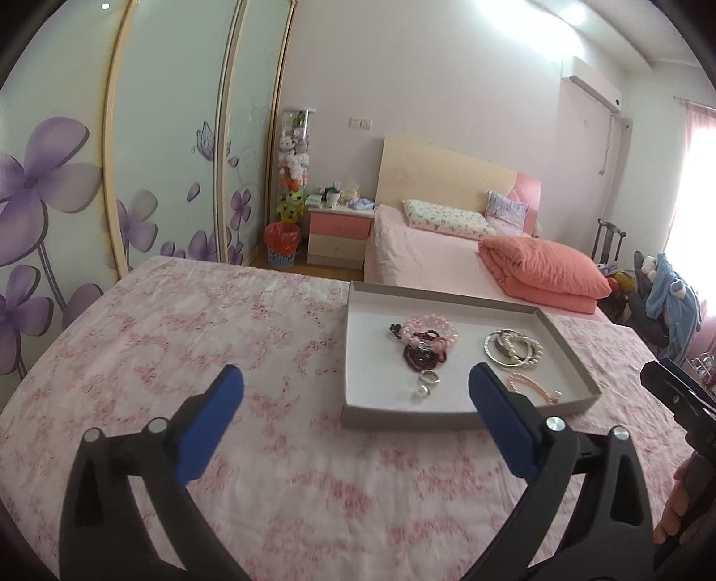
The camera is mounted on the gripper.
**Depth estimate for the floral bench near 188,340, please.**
Its depth is about 27.1 centimetres.

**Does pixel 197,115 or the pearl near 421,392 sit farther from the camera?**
I think pixel 197,115.

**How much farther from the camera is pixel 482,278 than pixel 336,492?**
Pixel 482,278 is farther by 111.4 centimetres.

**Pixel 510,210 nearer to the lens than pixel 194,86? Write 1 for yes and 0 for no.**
0

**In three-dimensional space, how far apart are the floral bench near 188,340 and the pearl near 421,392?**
The distance is about 26.3 centimetres.

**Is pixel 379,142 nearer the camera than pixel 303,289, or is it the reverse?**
Pixel 303,289 sits closer.

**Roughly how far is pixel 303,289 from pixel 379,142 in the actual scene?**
It comes to 191.2 centimetres.

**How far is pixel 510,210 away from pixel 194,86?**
My estimate is 227.4 centimetres.

